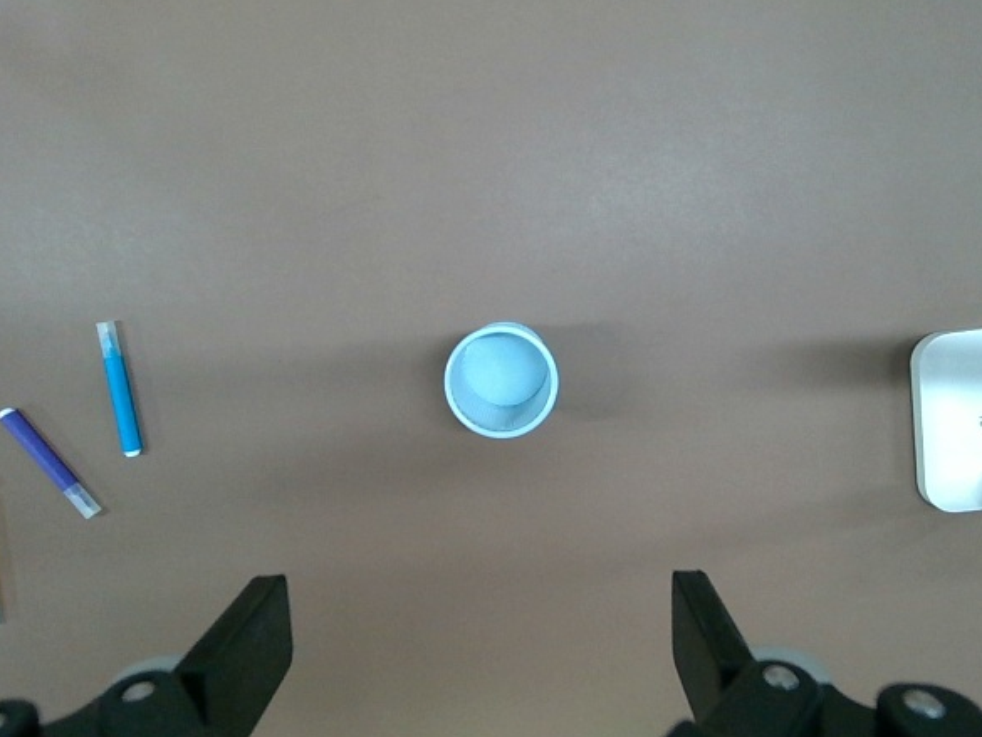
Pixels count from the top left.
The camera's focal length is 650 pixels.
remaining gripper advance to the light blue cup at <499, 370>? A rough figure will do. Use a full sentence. The forward offset of the light blue cup at <499, 370> from the gripper's fingertips along the gripper's axis is 44 cm.
